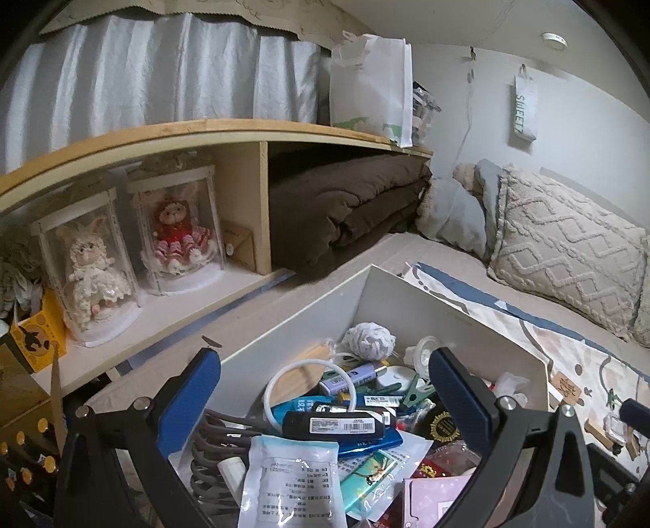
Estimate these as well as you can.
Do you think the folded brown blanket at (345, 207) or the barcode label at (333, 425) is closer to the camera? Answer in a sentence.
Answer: Measured from the camera, the closer of the folded brown blanket at (345, 207) and the barcode label at (333, 425) is the barcode label.
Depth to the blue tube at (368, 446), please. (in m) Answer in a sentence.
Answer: Seen from the camera, the blue tube at (368, 446) lies at a depth of 0.159m.
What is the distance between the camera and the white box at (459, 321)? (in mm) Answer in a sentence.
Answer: Relative to the camera, the white box at (459, 321) sits at a depth of 252mm.
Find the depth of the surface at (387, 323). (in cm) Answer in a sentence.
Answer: The surface at (387, 323) sits 30.9cm from the camera.
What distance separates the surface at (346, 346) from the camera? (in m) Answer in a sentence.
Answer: The distance from the camera to the surface at (346, 346) is 0.301m.
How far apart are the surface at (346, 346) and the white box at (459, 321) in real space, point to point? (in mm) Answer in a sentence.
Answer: The distance of the surface at (346, 346) from the white box at (459, 321) is about 141mm.
